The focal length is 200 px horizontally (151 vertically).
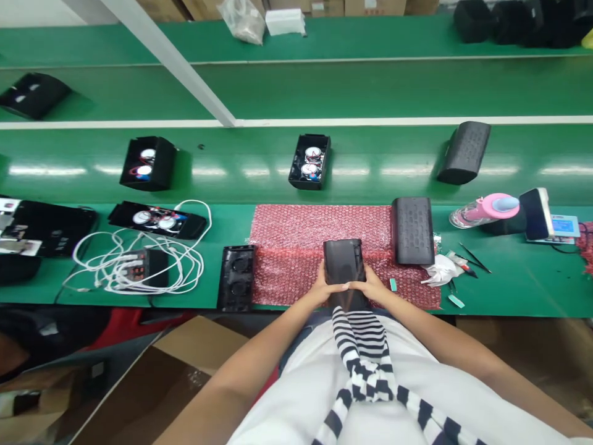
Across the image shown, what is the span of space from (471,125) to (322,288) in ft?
2.371

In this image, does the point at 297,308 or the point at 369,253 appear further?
the point at 369,253

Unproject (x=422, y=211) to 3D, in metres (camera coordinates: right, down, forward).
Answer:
(0.305, -0.039, 0.419)

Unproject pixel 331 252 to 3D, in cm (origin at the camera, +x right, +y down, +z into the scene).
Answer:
(8.1, 9.4, 45.2)

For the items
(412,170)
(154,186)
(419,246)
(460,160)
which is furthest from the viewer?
(154,186)

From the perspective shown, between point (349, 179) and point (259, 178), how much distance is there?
303mm

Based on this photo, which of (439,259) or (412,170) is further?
(412,170)

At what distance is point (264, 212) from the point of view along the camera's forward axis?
649mm

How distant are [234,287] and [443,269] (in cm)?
56.7

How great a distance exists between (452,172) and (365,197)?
0.269m

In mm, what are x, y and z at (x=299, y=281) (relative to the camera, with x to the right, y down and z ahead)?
(10, 219, 560)

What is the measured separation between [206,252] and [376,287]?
0.514 m

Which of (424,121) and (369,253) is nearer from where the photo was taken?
(369,253)

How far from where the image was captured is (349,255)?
17.04 inches

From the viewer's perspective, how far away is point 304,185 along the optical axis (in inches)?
24.27

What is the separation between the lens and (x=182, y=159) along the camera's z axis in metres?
0.823

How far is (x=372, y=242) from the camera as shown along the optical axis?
52.1 cm

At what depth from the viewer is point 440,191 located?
53.4 cm

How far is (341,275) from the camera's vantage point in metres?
0.429

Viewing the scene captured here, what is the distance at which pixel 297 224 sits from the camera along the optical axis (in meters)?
0.609

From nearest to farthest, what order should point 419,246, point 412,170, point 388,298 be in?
point 388,298, point 419,246, point 412,170

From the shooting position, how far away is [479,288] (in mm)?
416

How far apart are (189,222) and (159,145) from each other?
0.379 metres
